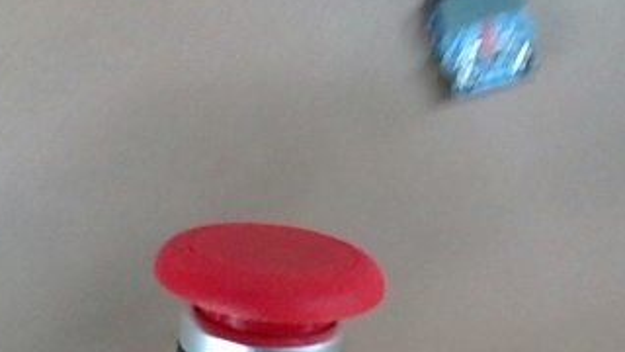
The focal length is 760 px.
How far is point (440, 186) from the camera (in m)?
0.34
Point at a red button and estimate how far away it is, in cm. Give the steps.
Position in the image: (264, 286)
Opposite edges: (163, 284), (383, 284)
Size in pixels = 383 - 163 = 220 px
Real size ≈ 3.9 cm
Distance = focal length × real size / size in pixels = 760 × 3.9 / 220 = 13.5 cm
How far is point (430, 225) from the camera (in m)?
0.34
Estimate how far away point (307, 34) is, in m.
0.32
